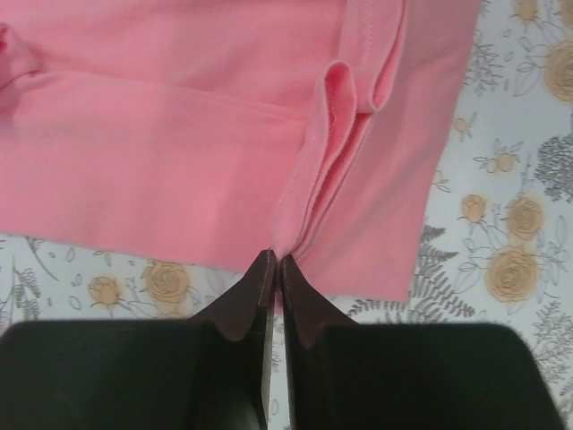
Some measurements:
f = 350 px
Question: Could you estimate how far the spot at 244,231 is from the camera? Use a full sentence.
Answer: Seen from the camera, the spot at 244,231 lies at a depth of 8.7 inches.

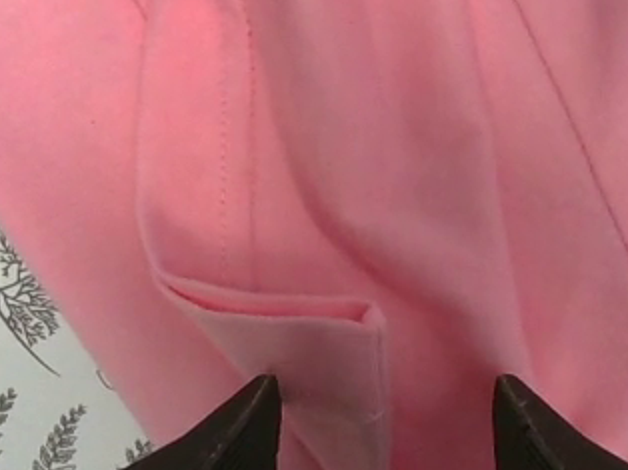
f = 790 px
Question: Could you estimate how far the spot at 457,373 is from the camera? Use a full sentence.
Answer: Seen from the camera, the spot at 457,373 lies at a depth of 6.0 inches.

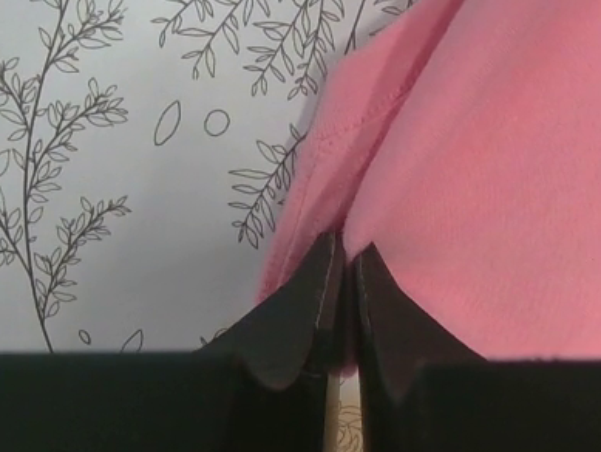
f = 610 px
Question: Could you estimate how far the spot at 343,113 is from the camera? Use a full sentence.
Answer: Seen from the camera, the spot at 343,113 lies at a depth of 5.5 inches.

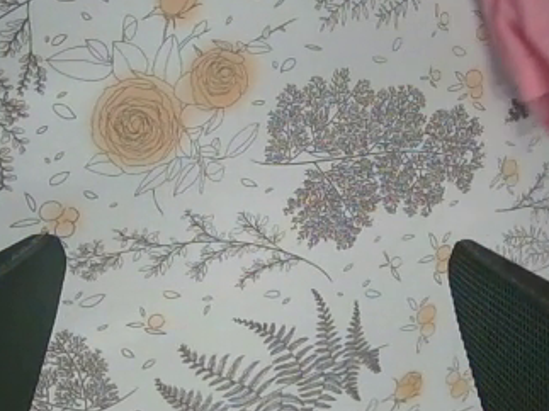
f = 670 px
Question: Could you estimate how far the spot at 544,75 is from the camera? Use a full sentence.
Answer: Seen from the camera, the spot at 544,75 lies at a depth of 13.7 inches.

